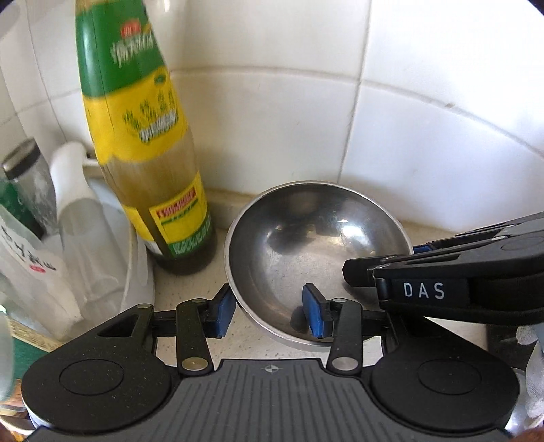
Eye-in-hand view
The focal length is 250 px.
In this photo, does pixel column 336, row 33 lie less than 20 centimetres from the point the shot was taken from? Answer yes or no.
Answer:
Yes.
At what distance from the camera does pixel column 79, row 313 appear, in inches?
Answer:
6.0 inches.
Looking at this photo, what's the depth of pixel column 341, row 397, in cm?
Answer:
4.6 centimetres.
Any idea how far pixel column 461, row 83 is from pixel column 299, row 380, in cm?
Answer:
21.4 centimetres.
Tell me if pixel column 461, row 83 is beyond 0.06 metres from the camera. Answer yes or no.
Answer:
Yes.
